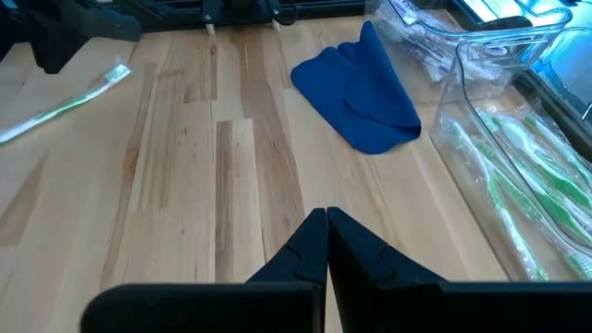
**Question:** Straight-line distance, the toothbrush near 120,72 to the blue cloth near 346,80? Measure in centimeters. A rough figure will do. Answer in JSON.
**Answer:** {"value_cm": 31}

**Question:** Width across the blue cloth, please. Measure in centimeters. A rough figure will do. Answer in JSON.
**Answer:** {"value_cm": 11}

